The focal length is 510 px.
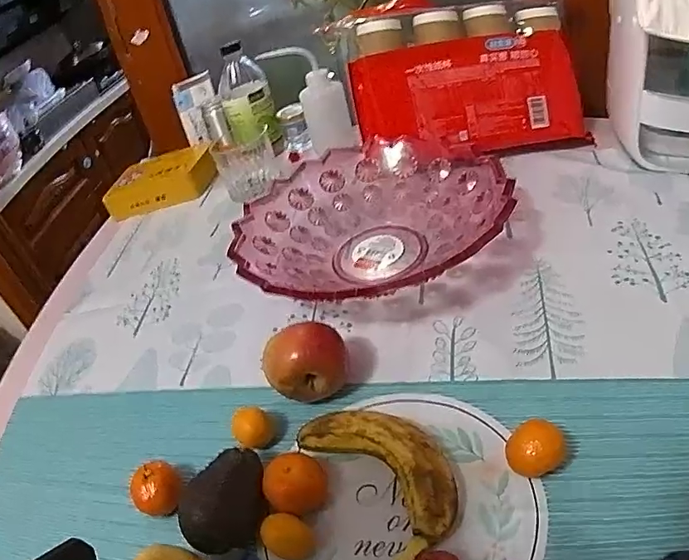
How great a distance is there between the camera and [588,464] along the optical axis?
0.304 m

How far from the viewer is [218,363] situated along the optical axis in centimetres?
47.5

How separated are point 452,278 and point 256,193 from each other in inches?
13.09

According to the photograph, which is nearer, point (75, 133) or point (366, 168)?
point (366, 168)

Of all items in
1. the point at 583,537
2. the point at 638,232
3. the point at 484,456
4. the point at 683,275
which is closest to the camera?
the point at 583,537

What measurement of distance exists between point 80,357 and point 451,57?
56.1 cm

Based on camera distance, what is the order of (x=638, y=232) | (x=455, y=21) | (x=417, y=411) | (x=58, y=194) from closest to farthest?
(x=417, y=411) → (x=638, y=232) → (x=455, y=21) → (x=58, y=194)

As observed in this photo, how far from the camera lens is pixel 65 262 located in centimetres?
154.0

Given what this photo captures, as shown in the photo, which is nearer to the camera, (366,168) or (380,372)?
(380,372)

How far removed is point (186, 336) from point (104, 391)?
111mm

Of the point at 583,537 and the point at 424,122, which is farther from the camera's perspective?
the point at 424,122

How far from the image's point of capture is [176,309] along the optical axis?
56.1cm

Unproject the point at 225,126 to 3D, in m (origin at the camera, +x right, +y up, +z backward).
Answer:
(-0.198, 0.254, -0.788)

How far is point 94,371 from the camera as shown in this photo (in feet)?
1.735

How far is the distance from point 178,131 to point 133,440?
2.077 feet

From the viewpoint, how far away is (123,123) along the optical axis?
183.4 cm

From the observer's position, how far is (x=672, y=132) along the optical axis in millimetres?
511

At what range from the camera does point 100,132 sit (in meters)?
1.717

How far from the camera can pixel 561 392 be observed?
1.162ft

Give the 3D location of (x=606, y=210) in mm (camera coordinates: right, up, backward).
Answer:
(282, 90, -510)

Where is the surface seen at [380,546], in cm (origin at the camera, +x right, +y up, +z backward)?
(1.9, -17.4, -30.2)

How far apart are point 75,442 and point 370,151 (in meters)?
0.451

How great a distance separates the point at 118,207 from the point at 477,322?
637mm
